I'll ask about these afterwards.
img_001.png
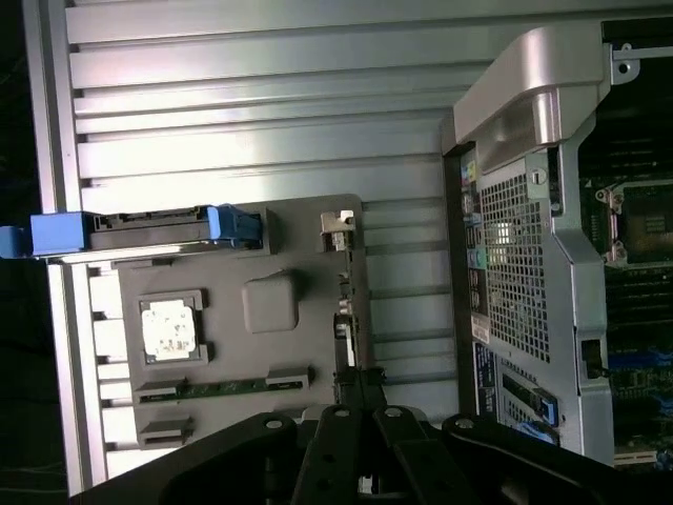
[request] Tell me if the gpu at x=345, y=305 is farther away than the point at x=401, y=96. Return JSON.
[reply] {"value": false}
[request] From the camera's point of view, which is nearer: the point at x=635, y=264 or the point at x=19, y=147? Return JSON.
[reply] {"value": "point at x=635, y=264"}
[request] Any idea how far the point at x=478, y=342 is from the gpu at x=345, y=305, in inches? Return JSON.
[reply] {"value_in": 5.0}
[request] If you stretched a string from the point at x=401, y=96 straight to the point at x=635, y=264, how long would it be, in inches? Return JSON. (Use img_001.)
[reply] {"value_in": 9.9}
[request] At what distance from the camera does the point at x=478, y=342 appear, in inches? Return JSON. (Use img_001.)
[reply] {"value_in": 13.6}
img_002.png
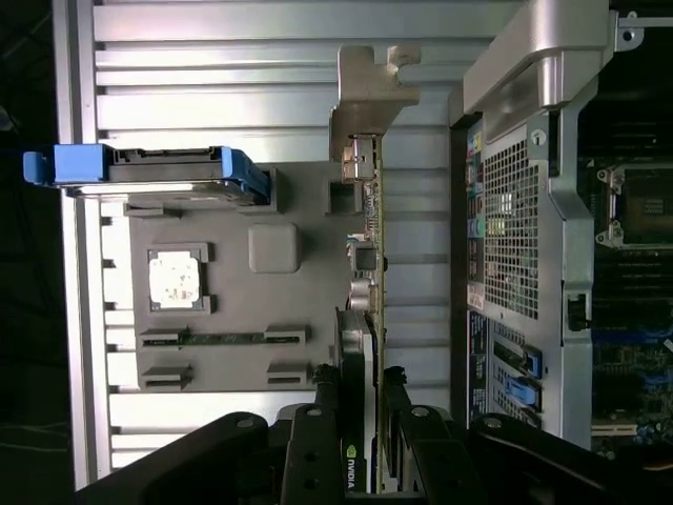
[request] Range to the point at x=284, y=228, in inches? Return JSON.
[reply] {"value_in": 9.4}
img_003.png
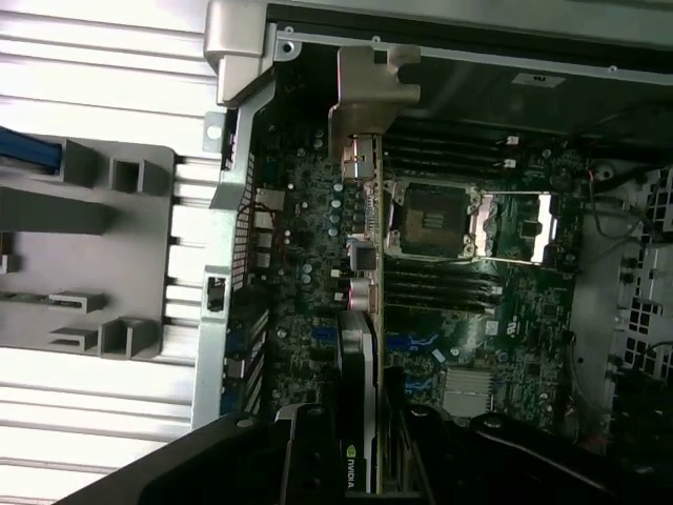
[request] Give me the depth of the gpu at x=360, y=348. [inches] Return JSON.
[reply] {"value_in": 5.6}
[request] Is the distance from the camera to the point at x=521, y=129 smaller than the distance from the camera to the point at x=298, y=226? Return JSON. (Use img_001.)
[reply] {"value": true}
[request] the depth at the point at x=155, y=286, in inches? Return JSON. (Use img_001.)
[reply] {"value_in": 14.3}
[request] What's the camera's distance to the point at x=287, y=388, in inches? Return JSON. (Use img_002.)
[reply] {"value_in": 14.5}
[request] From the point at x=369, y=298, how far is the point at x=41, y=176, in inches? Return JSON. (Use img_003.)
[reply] {"value_in": 13.8}
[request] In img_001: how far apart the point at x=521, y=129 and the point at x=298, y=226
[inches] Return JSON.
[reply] {"value_in": 7.7}
